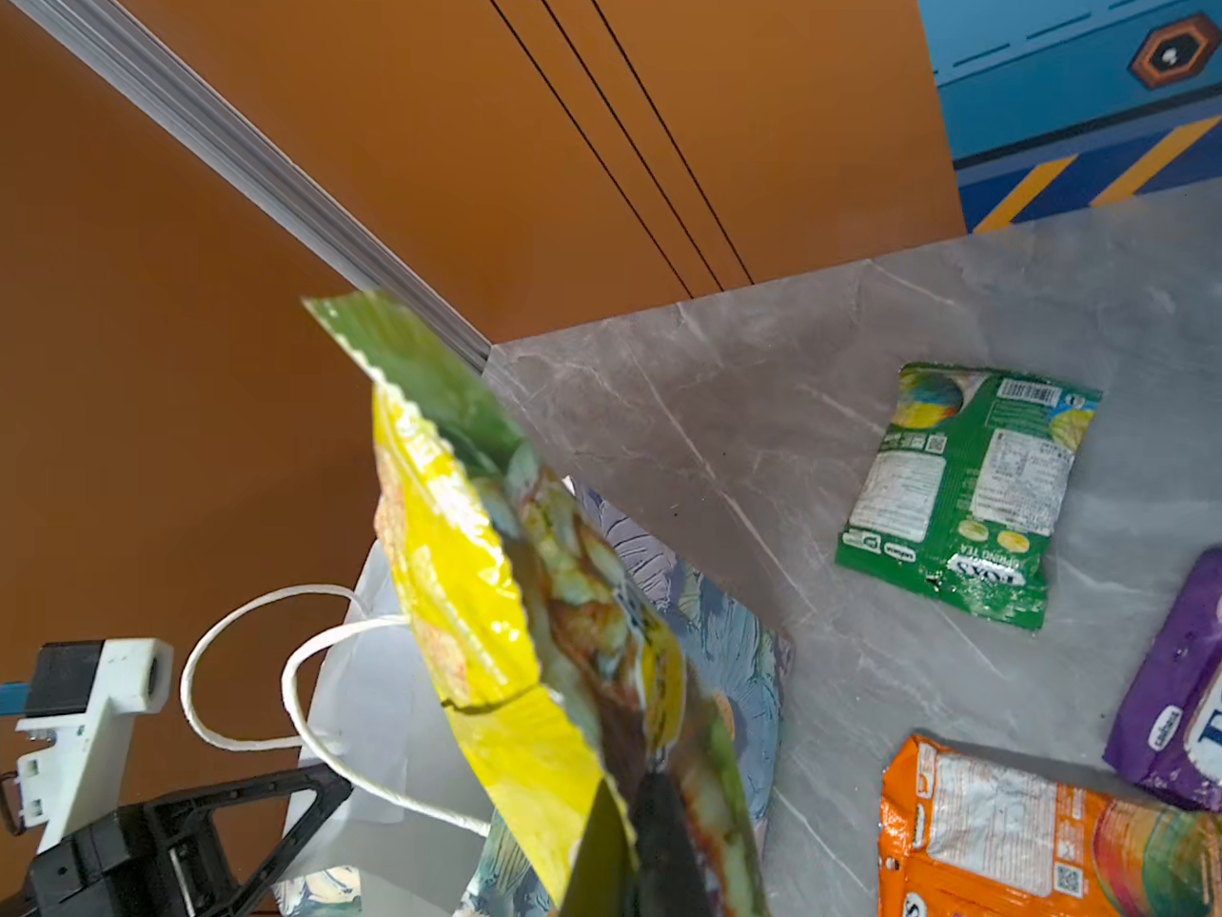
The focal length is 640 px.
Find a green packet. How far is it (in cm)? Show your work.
Position in the image: (956, 508)
Endpoints: (936, 597), (995, 369)
Span in the image = sqrt((995 - 936)**2 + (597 - 369)**2) = 236 px
Physical span ~ 15.7 cm
Depth = focal length * physical span / span in the image = 640 * 15.7 / 236 = 42.6 cm
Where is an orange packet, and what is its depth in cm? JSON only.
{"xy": [1058, 916], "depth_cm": 31.4}
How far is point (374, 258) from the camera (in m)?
0.766
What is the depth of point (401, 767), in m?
0.339
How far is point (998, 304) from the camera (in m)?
0.516
